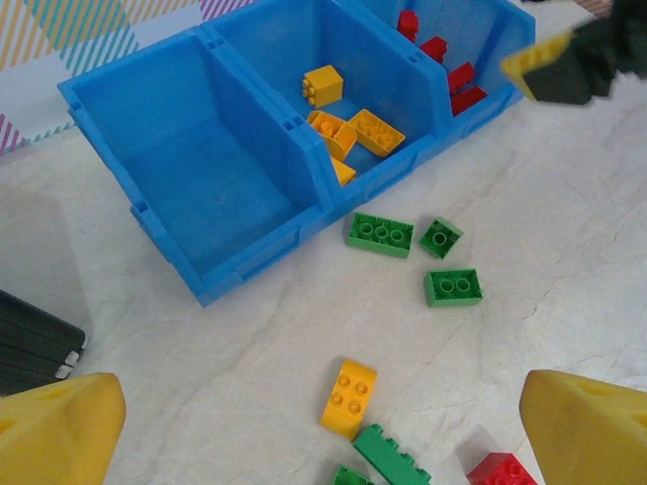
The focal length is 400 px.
Query: If a divider were set up midway between the red lego at (499, 469) and the yellow brick at (351, 393), which compartment would the red lego at (499, 469) end up in, from the camera's view: right or left?
Result: right
Query: After applying np.flipud to the image, which would appear lower, the red lego at (499, 469) or the yellow brick at (351, 393)?
Result: the yellow brick
Query: With a gradient filter shading the upper part of the frame, which of the red lego at (499, 469) or the yellow brick at (351, 393) receives heavier shading?
Result: the yellow brick
Query: If your gaze crosses the photo side to side and lands on the yellow brick at (351, 393) earlier than the red lego at (499, 469), which edge is it heading toward, left or right?
Result: right
Query: To hold on to the green brick at (448, 288) for as long as possible while panning, which way should the camera go, right or left?
Result: right
Query: Rotate the picture 90 degrees clockwise: which edge, top or bottom, is the blue bin at (194, 120) now closer to?
Result: top
